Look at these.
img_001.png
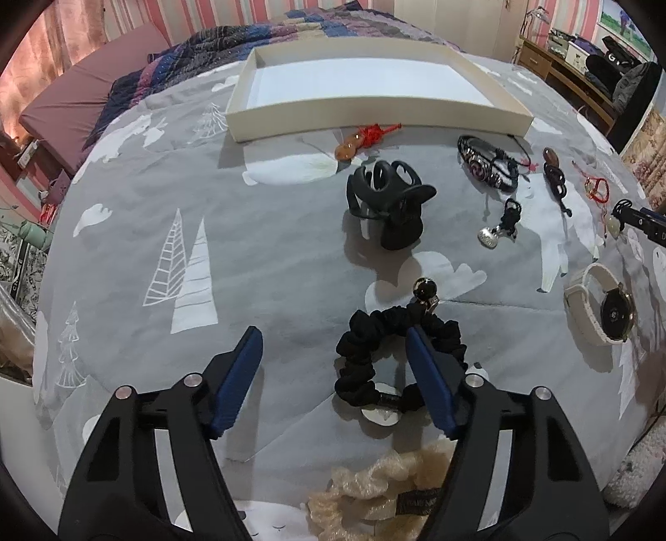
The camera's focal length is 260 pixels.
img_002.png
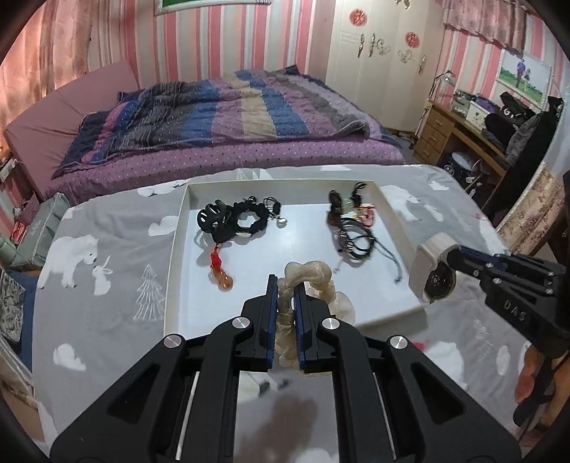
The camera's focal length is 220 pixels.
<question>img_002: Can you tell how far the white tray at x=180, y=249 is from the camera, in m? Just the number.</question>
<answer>0.267</answer>
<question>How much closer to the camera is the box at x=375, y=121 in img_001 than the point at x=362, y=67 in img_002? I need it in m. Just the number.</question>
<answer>1.621</answer>
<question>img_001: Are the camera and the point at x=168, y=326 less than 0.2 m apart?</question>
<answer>yes</answer>
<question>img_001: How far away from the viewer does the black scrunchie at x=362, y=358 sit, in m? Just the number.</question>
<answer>0.118</answer>
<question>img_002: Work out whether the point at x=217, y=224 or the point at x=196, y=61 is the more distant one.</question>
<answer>point at x=196, y=61</answer>
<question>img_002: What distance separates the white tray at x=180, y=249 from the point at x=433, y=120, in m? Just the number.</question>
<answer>2.597</answer>
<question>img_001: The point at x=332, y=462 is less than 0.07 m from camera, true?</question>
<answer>no</answer>
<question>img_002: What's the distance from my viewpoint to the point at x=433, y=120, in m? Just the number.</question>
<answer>1.780</answer>
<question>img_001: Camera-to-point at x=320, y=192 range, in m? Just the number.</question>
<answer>0.177</answer>
